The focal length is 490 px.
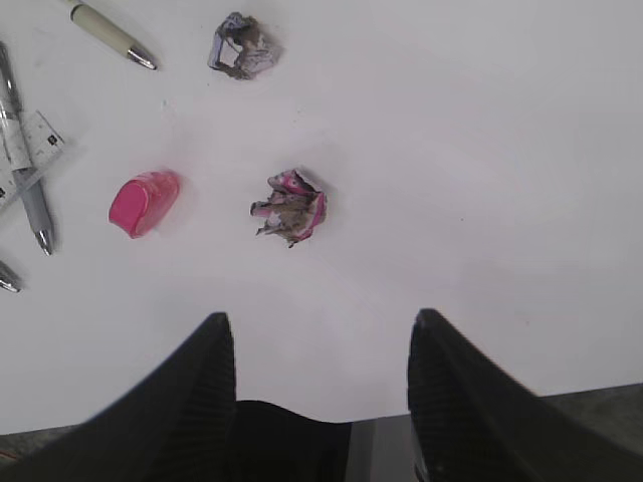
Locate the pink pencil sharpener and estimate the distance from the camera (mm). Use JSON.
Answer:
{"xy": [144, 201], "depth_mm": 268}

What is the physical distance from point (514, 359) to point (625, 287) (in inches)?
2.85

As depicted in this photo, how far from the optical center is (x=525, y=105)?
26.6 cm

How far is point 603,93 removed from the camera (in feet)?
0.85

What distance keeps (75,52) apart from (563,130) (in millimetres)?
282

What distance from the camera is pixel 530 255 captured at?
279mm

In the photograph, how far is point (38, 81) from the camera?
0.30 meters

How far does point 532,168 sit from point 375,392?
16.2cm

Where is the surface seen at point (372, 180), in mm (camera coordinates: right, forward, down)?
(28, 285, -24)

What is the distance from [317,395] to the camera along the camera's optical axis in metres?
0.31

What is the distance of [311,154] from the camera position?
28.7 cm

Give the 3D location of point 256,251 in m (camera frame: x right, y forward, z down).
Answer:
(-0.041, 0.302, 0.018)

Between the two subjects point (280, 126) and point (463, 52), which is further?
point (280, 126)

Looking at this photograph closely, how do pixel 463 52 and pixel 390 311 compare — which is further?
pixel 390 311

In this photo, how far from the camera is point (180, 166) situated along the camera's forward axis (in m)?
0.30

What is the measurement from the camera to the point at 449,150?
276 millimetres

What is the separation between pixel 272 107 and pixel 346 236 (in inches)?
3.40
